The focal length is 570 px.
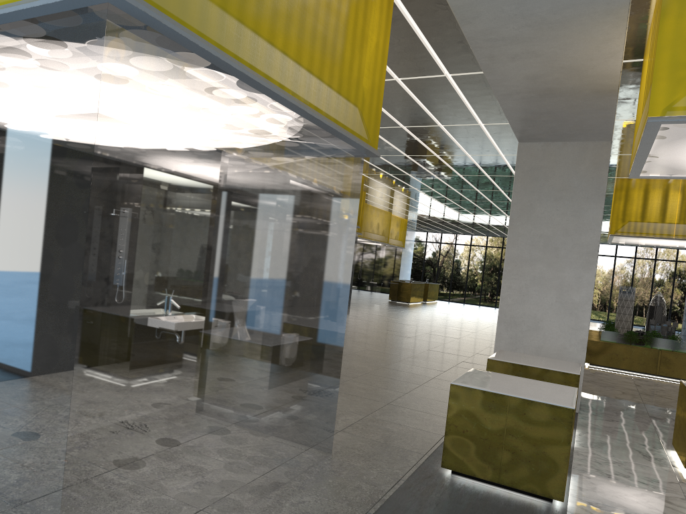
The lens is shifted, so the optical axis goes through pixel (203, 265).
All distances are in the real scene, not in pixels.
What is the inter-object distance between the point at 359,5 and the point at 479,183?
17.2m

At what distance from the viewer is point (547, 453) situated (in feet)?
21.0

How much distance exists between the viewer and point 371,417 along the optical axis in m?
9.35

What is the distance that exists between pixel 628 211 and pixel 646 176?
1124 centimetres

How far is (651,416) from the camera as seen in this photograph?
38.2ft

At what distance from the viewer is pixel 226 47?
426 cm

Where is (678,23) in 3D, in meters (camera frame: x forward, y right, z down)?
(5.39, 4.48, -2.28)

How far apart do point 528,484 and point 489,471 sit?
15.9 inches

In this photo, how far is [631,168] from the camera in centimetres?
787

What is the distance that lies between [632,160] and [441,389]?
6.05m

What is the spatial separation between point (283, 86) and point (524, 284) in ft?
30.4

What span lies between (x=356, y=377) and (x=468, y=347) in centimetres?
940

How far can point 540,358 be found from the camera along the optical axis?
10.0 meters

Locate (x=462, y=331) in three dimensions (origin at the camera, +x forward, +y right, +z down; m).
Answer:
(24.90, 11.25, 2.87)

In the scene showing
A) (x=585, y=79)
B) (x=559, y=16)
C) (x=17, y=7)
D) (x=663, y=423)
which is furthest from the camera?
(x=663, y=423)

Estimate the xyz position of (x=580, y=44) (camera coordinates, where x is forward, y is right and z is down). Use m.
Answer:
(6.83, 4.50, -2.64)

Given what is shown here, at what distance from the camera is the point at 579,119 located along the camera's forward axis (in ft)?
32.5

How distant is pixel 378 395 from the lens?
11.0 metres

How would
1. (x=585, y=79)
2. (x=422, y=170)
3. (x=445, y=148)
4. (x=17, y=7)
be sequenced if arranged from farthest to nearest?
(x=422, y=170) > (x=445, y=148) > (x=585, y=79) > (x=17, y=7)

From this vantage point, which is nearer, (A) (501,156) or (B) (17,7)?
(B) (17,7)

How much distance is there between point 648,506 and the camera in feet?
21.9

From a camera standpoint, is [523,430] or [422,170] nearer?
[523,430]

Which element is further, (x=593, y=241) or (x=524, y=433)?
(x=593, y=241)
